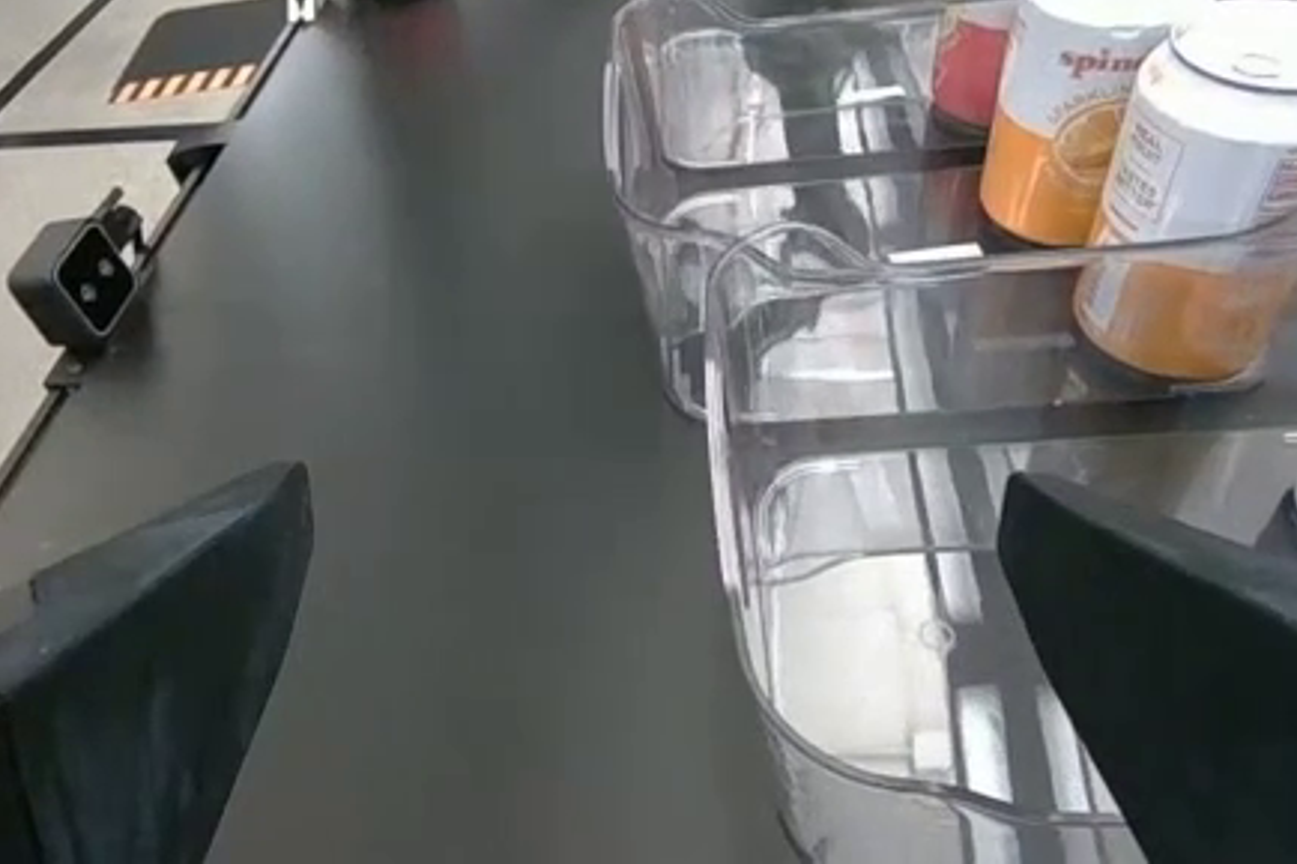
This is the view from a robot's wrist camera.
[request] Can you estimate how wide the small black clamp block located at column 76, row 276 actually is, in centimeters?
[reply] 5.3 centimetres.
